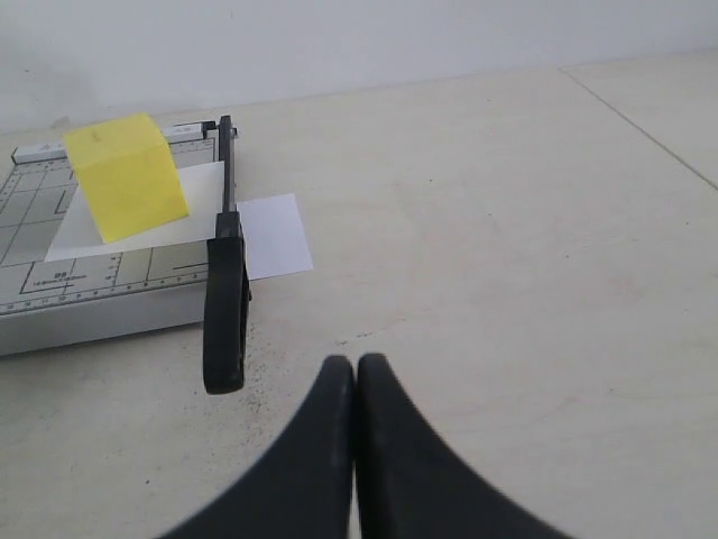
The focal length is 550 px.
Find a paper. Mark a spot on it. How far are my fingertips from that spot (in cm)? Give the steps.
Where the fingertips would meet: pixel (354, 394), depth ≈ 12.0 cm
Paper: pixel (120, 157), depth ≈ 35.6 cm
Forward = object depth - fingertip depth = 35.6 - 12.0 = 23.6 cm
Right of the fingertips ≈ -15.1 cm
Down from the fingertips ≈ -8.9 cm
Straight-line distance = √(forward² + right² + down²) = √(23.6² + (-15.1)² + (-8.9)²) = 29.4 cm
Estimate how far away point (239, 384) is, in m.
0.256
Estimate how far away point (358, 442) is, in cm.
9.8
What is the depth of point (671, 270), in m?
0.376
